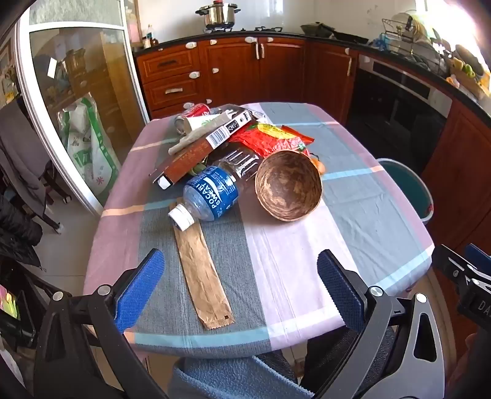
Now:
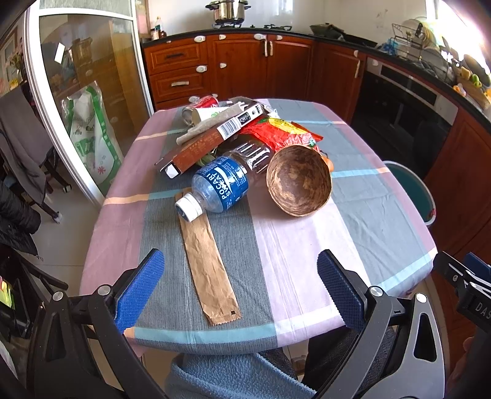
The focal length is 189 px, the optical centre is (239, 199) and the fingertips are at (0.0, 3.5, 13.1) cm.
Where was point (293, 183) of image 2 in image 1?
[284, 188]
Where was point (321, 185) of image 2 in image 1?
[312, 189]
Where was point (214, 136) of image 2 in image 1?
[203, 146]
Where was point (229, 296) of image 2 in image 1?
[222, 301]
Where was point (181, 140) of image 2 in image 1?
[173, 151]
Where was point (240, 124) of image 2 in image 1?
[228, 132]
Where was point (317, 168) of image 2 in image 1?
[307, 171]
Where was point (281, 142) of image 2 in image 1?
[269, 148]
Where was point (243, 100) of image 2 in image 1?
[232, 107]
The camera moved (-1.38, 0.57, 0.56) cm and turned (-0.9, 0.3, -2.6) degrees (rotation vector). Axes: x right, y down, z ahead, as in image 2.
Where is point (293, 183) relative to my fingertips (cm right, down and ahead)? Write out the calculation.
Same point in image 1: (284, 188)
Lens distortion: small
With the camera's turn undone = (284, 188) rotated by (0.9, -0.3, 2.6) degrees = (284, 187)
Parallax in x = 284 - 293 = -9 px, too small to triangulate
Depth ~ 27.6 cm
Right of the camera ~ 8.1 cm
Down from the camera ~ -2.4 cm
Offset = (right, down, depth) - fingertips = (8.1, -2.4, 27.6) - (0.0, 3.5, 13.1) = (8.1, -5.9, 14.5) cm
Would closing now pinch that exact spot? no
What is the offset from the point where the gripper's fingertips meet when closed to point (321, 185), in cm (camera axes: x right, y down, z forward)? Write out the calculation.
Same point in image 1: (312, 189)
Lens distortion: too large to triangulate
Depth ~ 26.8 cm
Right of the camera ~ 12.4 cm
Down from the camera ~ -2.1 cm
Offset = (right, down, depth) - fingertips = (12.4, -2.1, 26.8) - (0.0, 3.5, 13.1) = (12.4, -5.6, 13.7) cm
Would closing now pinch that exact spot? no
